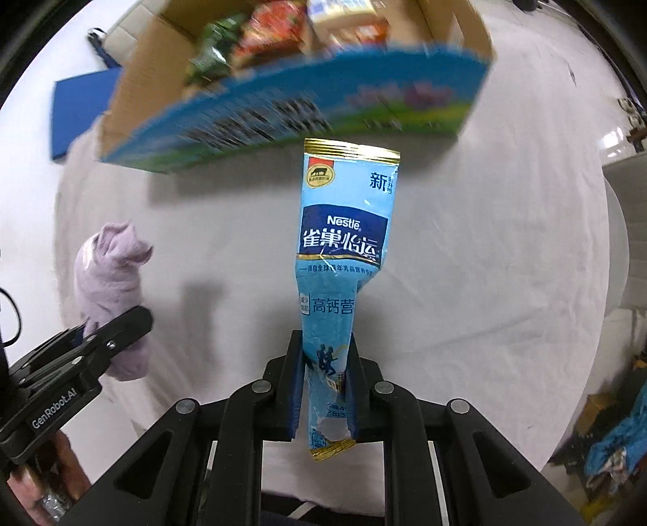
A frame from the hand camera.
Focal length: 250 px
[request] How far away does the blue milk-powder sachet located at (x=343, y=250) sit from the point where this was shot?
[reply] Approximately 82 millimeters.
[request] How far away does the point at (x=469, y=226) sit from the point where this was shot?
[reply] Approximately 165 millimeters.
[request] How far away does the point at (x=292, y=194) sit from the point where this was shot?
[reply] Approximately 204 millimeters.
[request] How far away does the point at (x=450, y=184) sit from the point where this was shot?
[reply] Approximately 166 millimeters.
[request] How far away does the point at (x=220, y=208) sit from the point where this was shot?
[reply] Approximately 226 millimeters.
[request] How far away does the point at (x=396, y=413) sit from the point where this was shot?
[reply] Approximately 61 millimeters.
